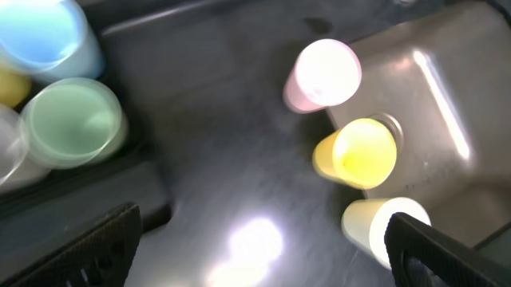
<question>Drawing a vertical divider line midway between the mint cup at [73, 116] and the pink cup at [325, 76], which side of it is the pink cup at [325, 76] on, left or right?</question>
<answer>right</answer>
<question>Suppose the mint cup at [73, 116] stays put and the white cup at [368, 214] gets nudged away from it. Seen from the camera, does the white cup at [368, 214] slide left or right?</question>
<answer>right</answer>
<question>Sweeping your gaze down the frame from its upper edge, which would you notice first, the pink cup at [325, 76] or the yellow cup at [355, 154]?</question>
<answer>the pink cup</answer>
<question>After turning this image 90 degrees to the left, is the white cup at [368, 214] in the top or bottom half?</question>
<answer>top</answer>
